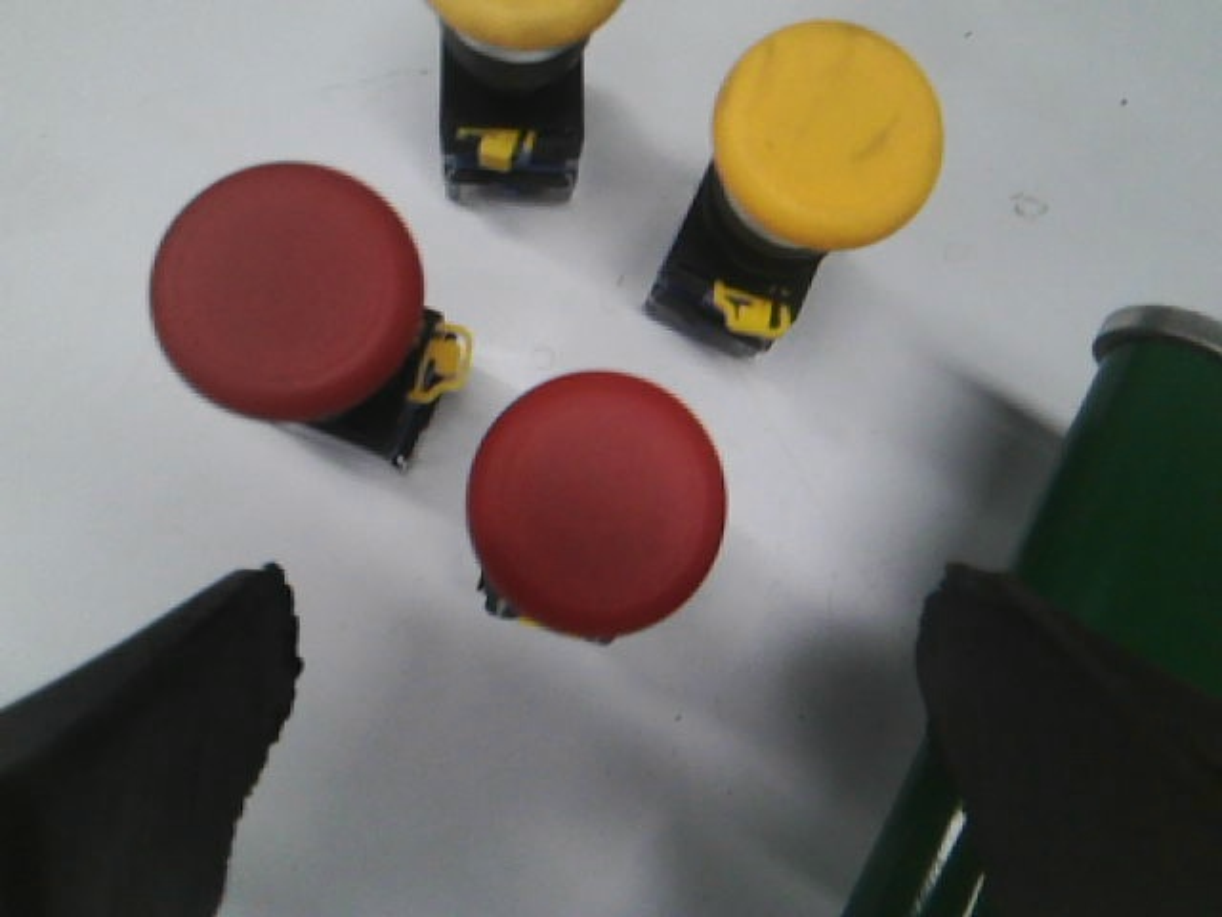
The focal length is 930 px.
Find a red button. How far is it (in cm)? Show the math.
Pixel: (287, 272)
Opposite edges: (151, 291), (422, 291)
Apparent size = 422 - 151 = 271 px
Physical size ≈ 3.7 cm
Depth = focal length · physical size / apparent size = 930 · 3.7 / 271 = 12.7 cm
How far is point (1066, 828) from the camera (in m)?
0.079
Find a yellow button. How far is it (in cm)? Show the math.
Pixel: (829, 115)
Opposite edges: (715, 135), (942, 135)
Apparent size = 942 - 715 = 227 px
Physical size ≈ 3.7 cm
Depth = focal length · physical size / apparent size = 930 · 3.7 / 227 = 15.2 cm
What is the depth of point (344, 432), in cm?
17.6
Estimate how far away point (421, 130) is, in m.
0.219
